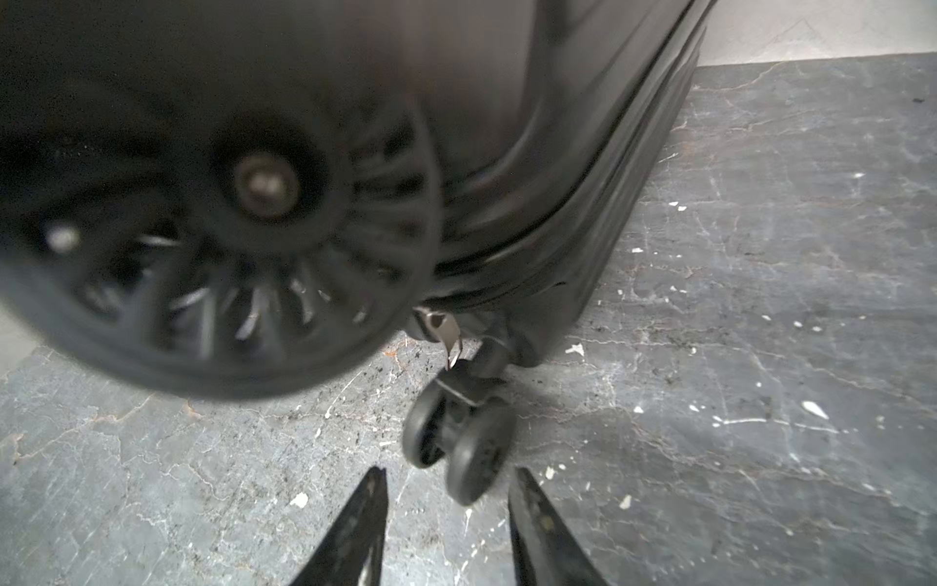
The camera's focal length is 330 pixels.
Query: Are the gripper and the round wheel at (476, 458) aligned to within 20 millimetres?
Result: no
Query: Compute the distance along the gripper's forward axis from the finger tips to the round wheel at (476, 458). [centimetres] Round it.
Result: 3 centimetres more.
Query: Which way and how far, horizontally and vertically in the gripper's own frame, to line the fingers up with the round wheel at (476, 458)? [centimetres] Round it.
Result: The gripper should go 1 centimetre right and 3 centimetres down.
